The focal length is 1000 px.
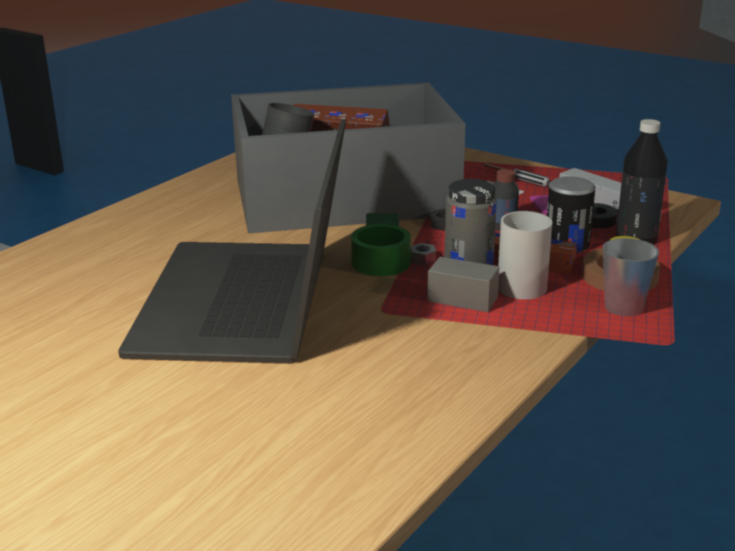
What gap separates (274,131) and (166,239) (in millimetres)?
259

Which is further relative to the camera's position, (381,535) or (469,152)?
(469,152)

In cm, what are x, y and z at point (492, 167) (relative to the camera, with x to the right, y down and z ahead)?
(24.5, -21.2, 197.3)

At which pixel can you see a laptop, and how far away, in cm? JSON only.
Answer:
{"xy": [235, 295], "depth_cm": 149.1}

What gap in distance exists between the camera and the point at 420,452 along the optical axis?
116.5 centimetres

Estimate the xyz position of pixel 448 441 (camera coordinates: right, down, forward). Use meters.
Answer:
(0.095, 0.196, 1.184)

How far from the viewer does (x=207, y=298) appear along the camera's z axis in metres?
1.486

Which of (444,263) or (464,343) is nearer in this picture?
(464,343)

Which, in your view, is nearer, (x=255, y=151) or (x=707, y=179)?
(x=255, y=151)

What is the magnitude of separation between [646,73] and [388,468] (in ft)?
16.323

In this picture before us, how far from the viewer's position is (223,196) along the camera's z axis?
1.879 m

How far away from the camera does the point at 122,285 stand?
1.555 metres

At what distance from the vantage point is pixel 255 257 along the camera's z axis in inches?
63.50

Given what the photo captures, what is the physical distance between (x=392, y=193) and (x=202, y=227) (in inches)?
13.30

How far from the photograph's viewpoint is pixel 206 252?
1632 mm

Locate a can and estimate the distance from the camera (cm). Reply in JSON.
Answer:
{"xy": [571, 210], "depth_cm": 160.0}

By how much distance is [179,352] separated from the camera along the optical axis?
4.424 feet

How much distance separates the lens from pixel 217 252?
1.629 metres

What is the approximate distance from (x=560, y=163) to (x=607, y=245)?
2.997 metres
